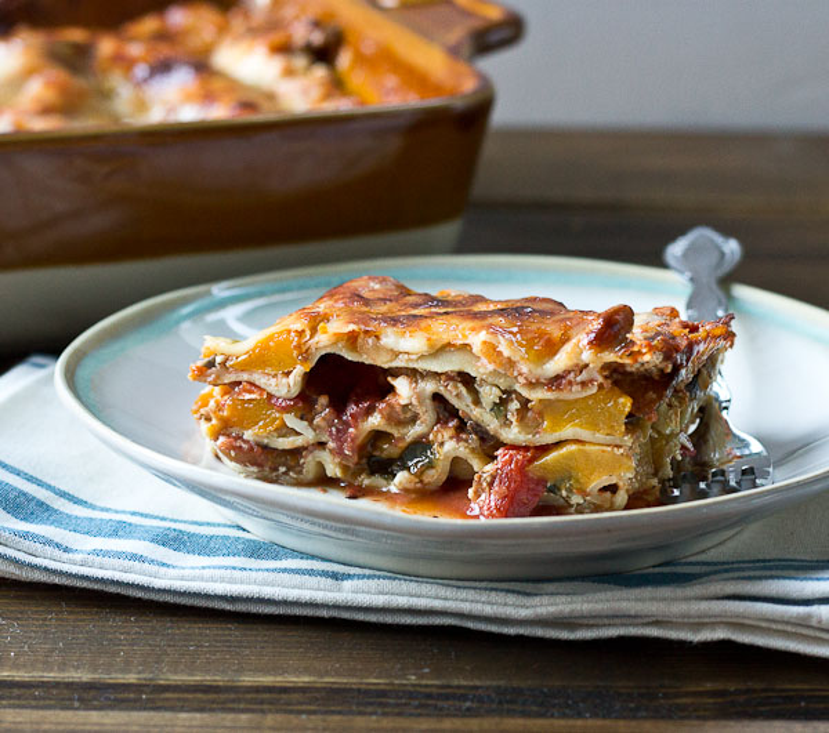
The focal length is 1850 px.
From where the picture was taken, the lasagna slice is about 0.433 meters away.
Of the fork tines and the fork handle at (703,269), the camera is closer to the fork tines.
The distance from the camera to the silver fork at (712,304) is 0.519 meters.
